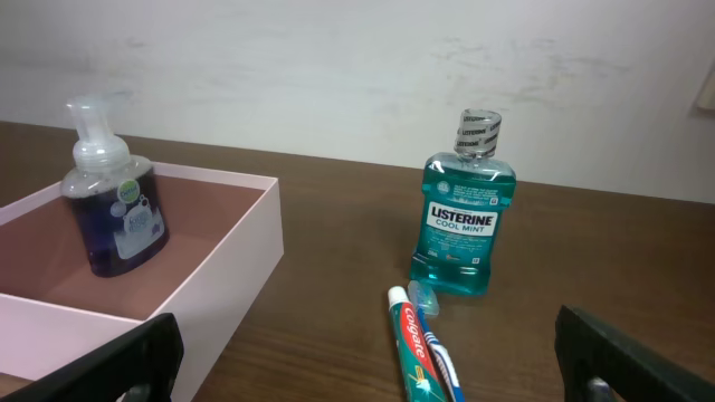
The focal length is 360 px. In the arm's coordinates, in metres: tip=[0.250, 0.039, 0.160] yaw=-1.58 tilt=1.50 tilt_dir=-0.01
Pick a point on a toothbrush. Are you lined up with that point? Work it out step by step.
Toothbrush: pixel (438, 350)
Going straight down, the gripper lands: below the picture
Error right in the picture: about 0.071 m
Error up in the picture: about 0.125 m
Picture right, in the arm's axes = (cos(yaw), sin(yaw)) = (cos(-1.58), sin(-1.58)) = (-0.009, -1.000)
Picture up, in the arm's axes = (-sin(yaw), cos(yaw)) = (1.000, -0.009)
Move = error right * picture right + error up * picture up = 0.071 * (-0.009, -1.000) + 0.125 * (1.000, -0.009) = (0.124, -0.072) m
Goal = tip + move = (0.250, 0.039) + (0.124, -0.072) = (0.374, -0.033) m
Length of the move = sqrt(0.124^2 + (-0.072)^2) = 0.143 m
Lined up (within 0.02 m)? 0.143 >= 0.02, so no
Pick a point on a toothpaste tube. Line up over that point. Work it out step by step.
Toothpaste tube: pixel (416, 362)
Going straight down, the gripper lands: below the picture
Error right in the picture: about 0.051 m
Error up in the picture: about 0.110 m
Picture right, in the arm's axes = (cos(yaw), sin(yaw)) = (cos(-1.58), sin(-1.58)) = (-0.009, -1.000)
Picture up, in the arm's axes = (-sin(yaw), cos(yaw)) = (1.000, -0.009)
Move = error right * picture right + error up * picture up = 0.051 * (-0.009, -1.000) + 0.110 * (1.000, -0.009) = (0.110, -0.052) m
Goal = tip + move = (0.250, 0.039) + (0.110, -0.052) = (0.360, -0.013) m
Length of the move = sqrt(0.110^2 + (-0.052)^2) = 0.122 m
Already lined up (within 0.02 m)? 0.122 >= 0.02, so no
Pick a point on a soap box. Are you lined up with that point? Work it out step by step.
Soap box: pixel (68, 308)
Going straight down, the gripper lands: below the picture
Error right in the picture: about -0.160 m
Error up in the picture: about 0.081 m
Picture right, in the arm's axes = (cos(yaw), sin(yaw)) = (cos(-1.58), sin(-1.58)) = (-0.009, -1.000)
Picture up, in the arm's axes = (-sin(yaw), cos(yaw)) = (1.000, -0.009)
Move = error right * picture right + error up * picture up = -0.160 * (-0.009, -1.000) + 0.081 * (1.000, -0.009) = (0.082, 0.159) m
Goal = tip + move = (0.250, 0.039) + (0.082, 0.159) = (0.332, 0.198) m
Length of the move = sqrt(0.082^2 + 0.159^2) = 0.179 m
Lined up (within 0.02 m)? 0.179 >= 0.02, so no
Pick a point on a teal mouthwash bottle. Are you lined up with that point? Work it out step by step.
Teal mouthwash bottle: pixel (470, 180)
Going straight down, the gripper lands: below the picture
Error right in the picture: about 0.095 m
Error up in the picture: about 0.203 m
Picture right, in the arm's axes = (cos(yaw), sin(yaw)) = (cos(-1.58), sin(-1.58)) = (-0.009, -1.000)
Picture up, in the arm's axes = (-sin(yaw), cos(yaw)) = (1.000, -0.009)
Move = error right * picture right + error up * picture up = 0.095 * (-0.009, -1.000) + 0.203 * (1.000, -0.009) = (0.202, -0.097) m
Goal = tip + move = (0.250, 0.039) + (0.202, -0.097) = (0.452, -0.058) m
Length of the move = sqrt(0.202^2 + (-0.097)^2) = 0.224 m
Lined up (within 0.02 m)? 0.224 >= 0.02, so no
